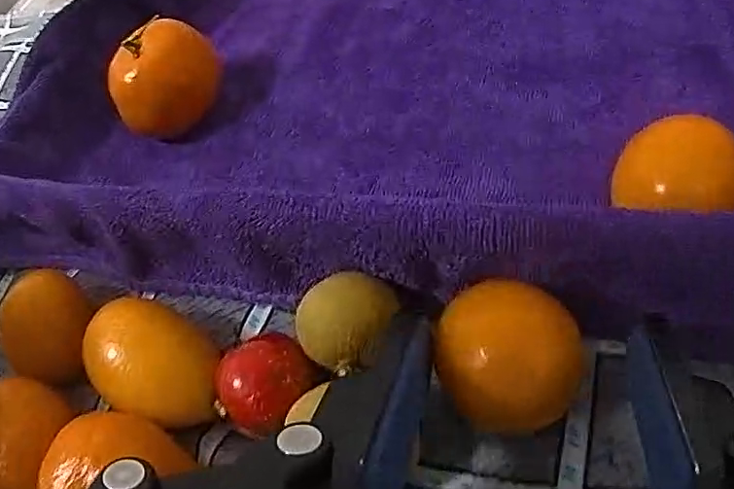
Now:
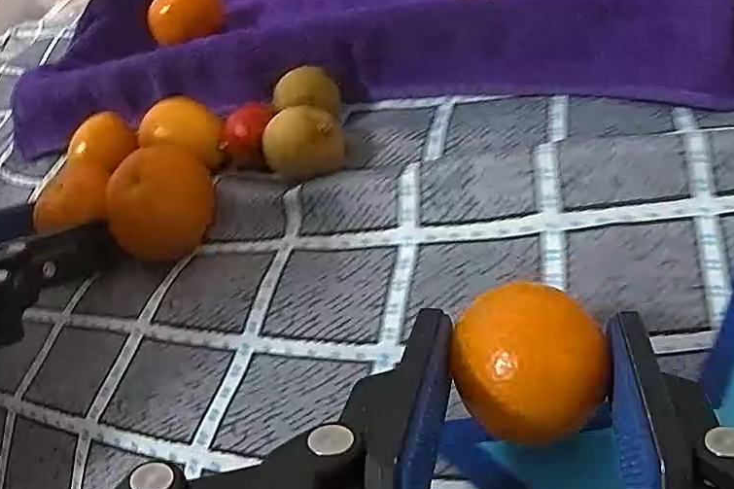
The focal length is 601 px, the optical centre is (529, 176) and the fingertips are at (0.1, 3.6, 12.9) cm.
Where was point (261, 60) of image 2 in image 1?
[278, 248]
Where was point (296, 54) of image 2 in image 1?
[337, 255]
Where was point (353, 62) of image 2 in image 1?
[435, 278]
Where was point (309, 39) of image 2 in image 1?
[362, 237]
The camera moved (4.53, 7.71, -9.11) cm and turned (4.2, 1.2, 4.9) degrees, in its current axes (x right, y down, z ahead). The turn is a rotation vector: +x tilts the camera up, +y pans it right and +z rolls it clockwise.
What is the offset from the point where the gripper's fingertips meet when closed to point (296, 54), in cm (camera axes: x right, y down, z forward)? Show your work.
In image 1: (337, 255)
Lens distortion: large, but it has little effect on this depth
With the camera's turn undone = (337, 255) rotated by (-4.2, -1.2, -4.9) degrees = (330, 318)
Disparity in y = 318 - 54 = 264 px
Pixels from centre = 318 - 176 = 142 px
Depth = (focal length × move down - pixels from centre × move ahead) / disparity = (601 × 7.71 - 142 × (-9.11)) / 264 = (4633.71 - (-1293.62)) / 264 = 5927.33 / 264 = 22.5 cm
Right of the camera ≈ -9.3 cm
Down from the camera ≈ -4.9 cm
From the fingertips = (right, down, depth) - fingertips = (-9.3, -4.9, 22.5) - (0.1, 3.6, 12.9) = (-9.4, -8.5, 9.6) cm
Between the fingers? no
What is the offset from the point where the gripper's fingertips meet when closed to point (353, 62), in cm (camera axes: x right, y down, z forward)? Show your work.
In image 1: (435, 278)
Lens distortion: small
With the camera's turn undone = (435, 278) rotated by (-4.2, -1.2, -4.9) degrees = (432, 333)
Disparity in y = 333 - 62 = 271 px
Pixels from centre = 333 - 176 = 157 px
Depth = (focal length × move down - pixels from centre × move ahead) / disparity = (601 × 7.71 - 157 × (-9.11)) / 271 = (4633.71 - (-1430.27)) / 271 = 6063.98 / 271 = 22.4 cm
Right of the camera ≈ -6.9 cm
Down from the camera ≈ -4.4 cm
From the fingertips = (right, down, depth) - fingertips = (-6.9, -4.4, 22.4) - (0.1, 3.6, 12.9) = (-7.0, -8.0, 9.5) cm
Between the fingers? no
